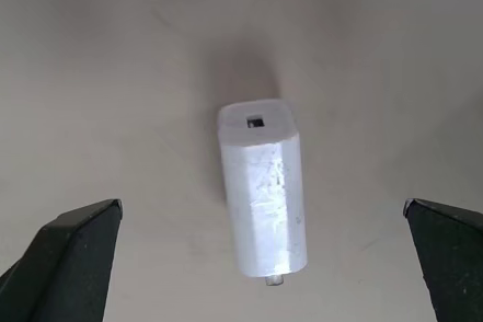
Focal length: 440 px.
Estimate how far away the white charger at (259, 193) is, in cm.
13.7
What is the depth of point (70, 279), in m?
0.070
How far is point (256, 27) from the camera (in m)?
0.138
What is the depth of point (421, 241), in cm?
9.7
